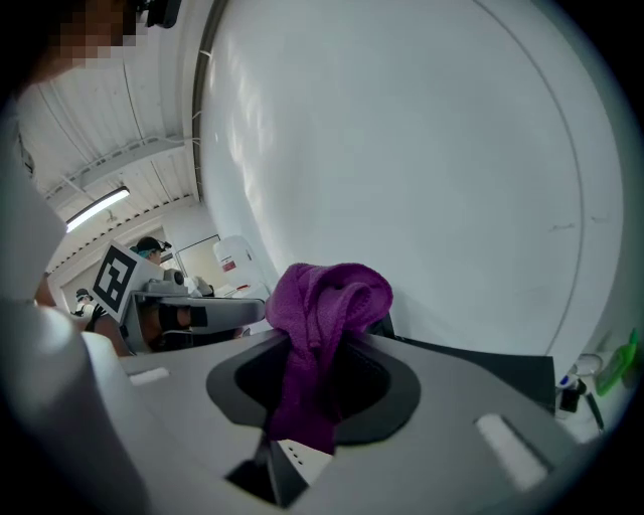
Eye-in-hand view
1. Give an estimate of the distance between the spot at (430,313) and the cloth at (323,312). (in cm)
approximately 33.8 centimetres
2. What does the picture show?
A fisheye view from a gripper holding a purple cloth beside a plain white wall, with people and equipment in the background.
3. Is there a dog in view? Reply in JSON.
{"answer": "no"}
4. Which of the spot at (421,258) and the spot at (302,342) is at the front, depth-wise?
the spot at (302,342)
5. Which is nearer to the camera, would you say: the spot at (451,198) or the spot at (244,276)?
the spot at (451,198)
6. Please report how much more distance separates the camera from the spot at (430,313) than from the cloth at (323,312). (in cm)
approximately 20.3 centimetres
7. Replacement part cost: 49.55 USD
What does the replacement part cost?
The replacement part costs 49.55 USD.
